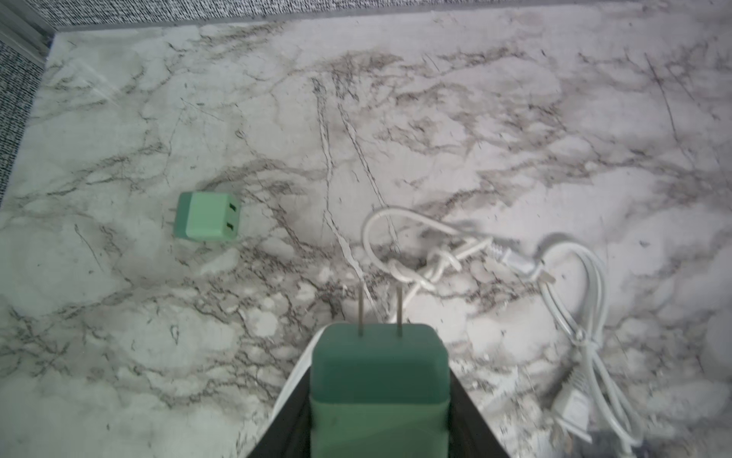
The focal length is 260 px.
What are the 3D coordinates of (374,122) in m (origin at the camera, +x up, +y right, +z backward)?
(0.108, 0.001, -0.266)

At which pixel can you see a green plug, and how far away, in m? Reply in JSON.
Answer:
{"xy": [379, 365], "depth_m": 0.068}

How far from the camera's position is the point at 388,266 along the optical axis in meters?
0.218

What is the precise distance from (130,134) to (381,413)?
1.180 feet

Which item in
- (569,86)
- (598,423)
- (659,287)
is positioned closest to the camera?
(598,423)

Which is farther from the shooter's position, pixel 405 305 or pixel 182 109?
pixel 182 109

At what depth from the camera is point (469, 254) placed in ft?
0.738

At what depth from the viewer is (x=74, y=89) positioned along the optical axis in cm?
28.4

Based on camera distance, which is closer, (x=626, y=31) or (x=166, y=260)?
(x=166, y=260)

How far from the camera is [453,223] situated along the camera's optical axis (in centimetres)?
24.2

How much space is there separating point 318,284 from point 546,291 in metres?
0.201

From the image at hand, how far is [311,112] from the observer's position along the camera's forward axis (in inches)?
10.64

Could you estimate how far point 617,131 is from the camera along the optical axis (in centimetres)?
26.0

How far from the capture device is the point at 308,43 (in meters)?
0.289

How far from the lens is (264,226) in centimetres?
24.5

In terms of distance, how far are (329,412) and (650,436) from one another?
0.287 meters

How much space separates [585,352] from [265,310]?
271 mm

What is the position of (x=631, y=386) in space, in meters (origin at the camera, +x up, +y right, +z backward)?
(-0.118, 0.212, -0.210)

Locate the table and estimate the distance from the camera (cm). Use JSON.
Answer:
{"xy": [475, 118], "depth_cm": 26.5}
